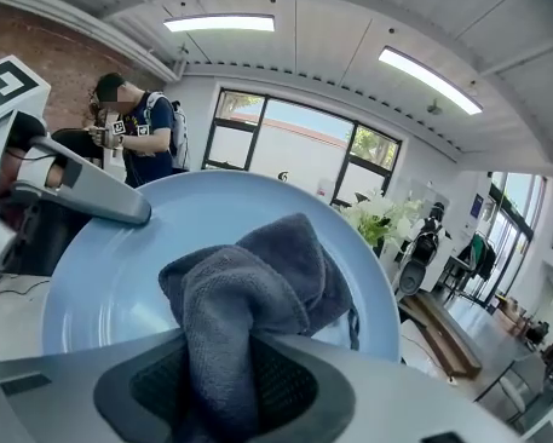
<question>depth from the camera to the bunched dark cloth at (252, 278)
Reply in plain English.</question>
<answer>Close to 0.09 m.</answer>
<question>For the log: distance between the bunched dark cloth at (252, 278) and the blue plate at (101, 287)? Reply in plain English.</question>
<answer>Best guess: 0.11 m.</answer>
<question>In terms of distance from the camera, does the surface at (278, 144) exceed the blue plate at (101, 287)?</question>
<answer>yes</answer>
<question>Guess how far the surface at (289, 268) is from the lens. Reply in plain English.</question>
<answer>I'd say 0.11 m.</answer>
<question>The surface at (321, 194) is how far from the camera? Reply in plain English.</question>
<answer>Estimated at 3.00 m.</answer>
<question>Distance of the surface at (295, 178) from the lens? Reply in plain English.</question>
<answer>3.41 m or so.</answer>
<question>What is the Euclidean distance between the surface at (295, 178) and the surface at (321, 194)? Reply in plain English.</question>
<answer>0.65 m or so.</answer>
